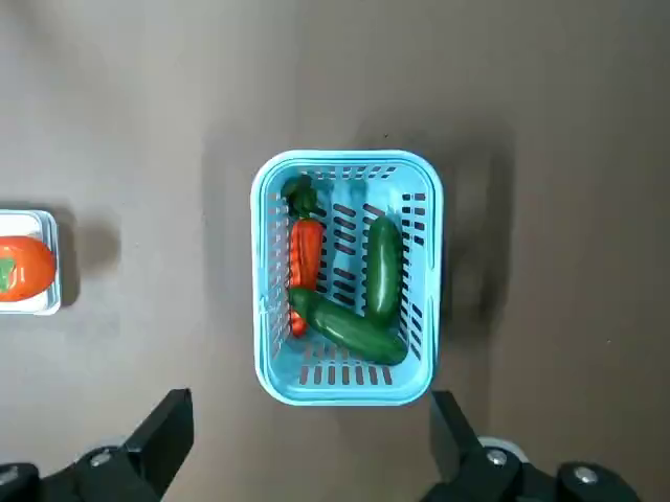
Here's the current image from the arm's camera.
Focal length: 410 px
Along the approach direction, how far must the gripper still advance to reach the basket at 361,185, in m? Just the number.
0.422

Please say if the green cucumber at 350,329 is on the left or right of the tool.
right

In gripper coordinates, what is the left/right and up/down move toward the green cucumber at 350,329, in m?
right 0.025, then down 0.082

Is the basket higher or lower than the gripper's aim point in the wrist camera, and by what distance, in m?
up 0.100

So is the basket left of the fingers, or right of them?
right

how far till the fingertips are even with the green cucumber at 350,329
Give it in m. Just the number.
0.345

